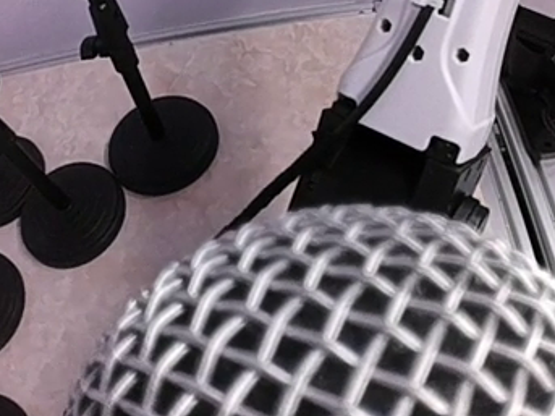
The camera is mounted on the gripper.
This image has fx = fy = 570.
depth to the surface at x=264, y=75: 60.2 cm
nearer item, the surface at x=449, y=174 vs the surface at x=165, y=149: the surface at x=449, y=174
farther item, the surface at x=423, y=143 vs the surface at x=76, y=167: the surface at x=76, y=167
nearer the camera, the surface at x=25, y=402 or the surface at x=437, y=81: the surface at x=437, y=81
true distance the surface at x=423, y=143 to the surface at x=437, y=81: 2.6 cm
